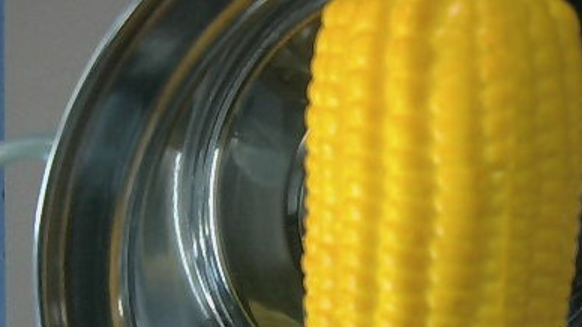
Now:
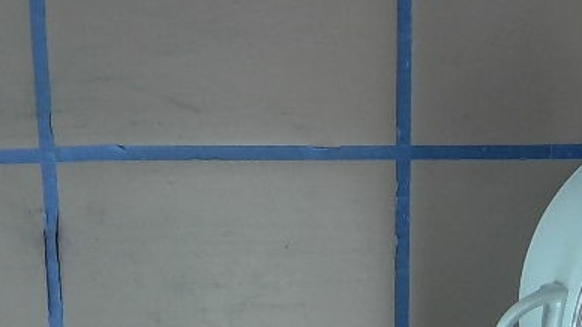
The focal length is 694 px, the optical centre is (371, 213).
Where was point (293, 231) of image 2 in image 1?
out of view
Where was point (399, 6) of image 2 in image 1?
out of view
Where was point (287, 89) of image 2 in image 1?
out of view
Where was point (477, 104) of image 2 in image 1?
out of view
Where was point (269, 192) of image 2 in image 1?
out of view
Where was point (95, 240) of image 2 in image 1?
out of view
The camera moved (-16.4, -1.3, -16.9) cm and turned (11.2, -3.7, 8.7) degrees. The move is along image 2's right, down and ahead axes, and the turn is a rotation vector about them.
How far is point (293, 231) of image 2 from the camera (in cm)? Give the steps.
Match in image 1: out of view, so can't triangulate
Depth by eye ≈ 47.3 cm
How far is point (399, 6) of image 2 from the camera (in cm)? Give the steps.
Match in image 1: out of view, so can't triangulate
Depth by eye ≈ 45.2 cm
